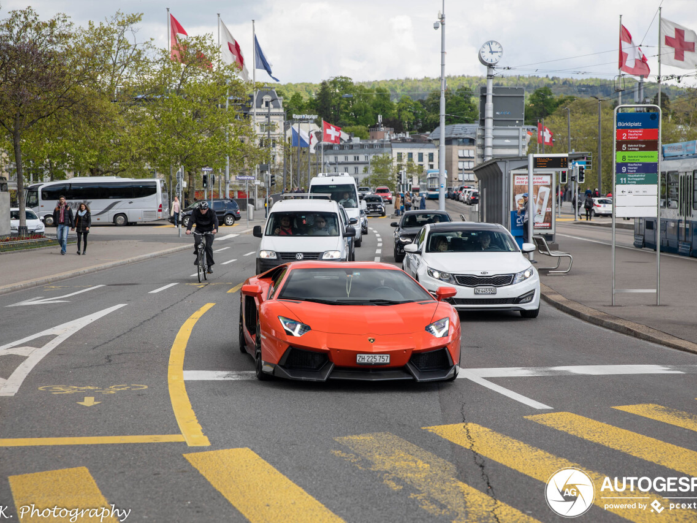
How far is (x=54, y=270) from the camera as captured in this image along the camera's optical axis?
22.0m

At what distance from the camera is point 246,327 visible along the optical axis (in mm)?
8971

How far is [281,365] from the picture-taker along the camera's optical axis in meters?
7.45

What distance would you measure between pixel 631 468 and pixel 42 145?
153 feet

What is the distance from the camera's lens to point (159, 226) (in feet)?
187

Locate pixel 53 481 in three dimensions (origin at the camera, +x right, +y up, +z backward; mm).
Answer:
(-1713, -1272, -4776)

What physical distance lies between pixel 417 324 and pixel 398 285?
111cm

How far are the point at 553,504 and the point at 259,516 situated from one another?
1566 mm

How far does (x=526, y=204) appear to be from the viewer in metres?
25.2

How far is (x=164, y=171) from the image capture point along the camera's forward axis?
2657 inches

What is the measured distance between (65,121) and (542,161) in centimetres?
2147

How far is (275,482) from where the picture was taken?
4.77m

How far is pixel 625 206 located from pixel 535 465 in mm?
9408

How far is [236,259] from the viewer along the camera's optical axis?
26.2 m

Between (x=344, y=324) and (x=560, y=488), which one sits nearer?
(x=560, y=488)

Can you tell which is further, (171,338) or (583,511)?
(171,338)

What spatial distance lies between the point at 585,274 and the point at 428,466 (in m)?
15.5

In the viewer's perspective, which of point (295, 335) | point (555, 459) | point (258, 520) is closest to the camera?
point (258, 520)

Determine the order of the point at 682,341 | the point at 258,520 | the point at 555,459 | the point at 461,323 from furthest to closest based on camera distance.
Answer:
the point at 461,323, the point at 682,341, the point at 555,459, the point at 258,520

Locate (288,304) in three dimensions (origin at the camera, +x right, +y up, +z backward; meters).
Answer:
(-0.58, -0.42, -7.99)

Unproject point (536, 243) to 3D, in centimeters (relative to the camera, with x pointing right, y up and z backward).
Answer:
(564, 55, -2486)

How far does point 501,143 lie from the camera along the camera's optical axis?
31.7m

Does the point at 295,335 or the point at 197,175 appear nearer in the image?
the point at 295,335
